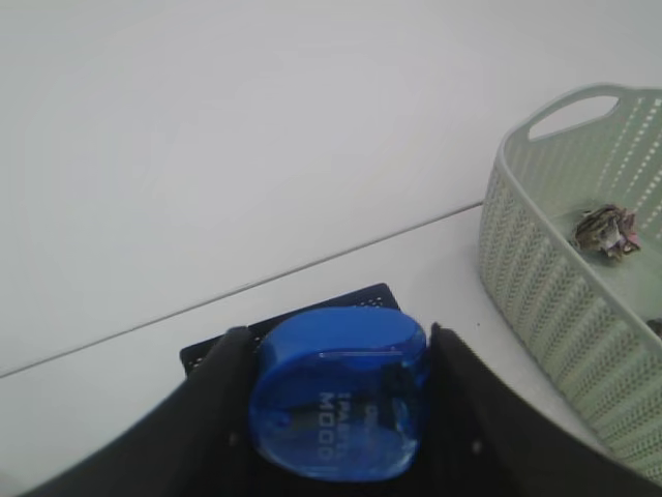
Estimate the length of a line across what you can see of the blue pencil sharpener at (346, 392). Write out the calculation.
Real size ≈ 3.3 cm
Opposite edges: (254, 385), (421, 399)
Size in pixels = √((421 − 254)² + (399 − 385)²) = 168 px
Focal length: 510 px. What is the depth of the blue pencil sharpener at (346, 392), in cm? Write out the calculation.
Depth = focal length × real size ÷ size in pixels = 510 × 3.3 ÷ 168 = 10.0 cm
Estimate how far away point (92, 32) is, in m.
0.46
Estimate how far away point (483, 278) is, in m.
0.30
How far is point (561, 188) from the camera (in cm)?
32.6
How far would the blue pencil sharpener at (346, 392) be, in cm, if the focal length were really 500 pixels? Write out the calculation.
Depth = focal length × real size ÷ size in pixels = 500 × 3.3 ÷ 168 = 9.8 cm
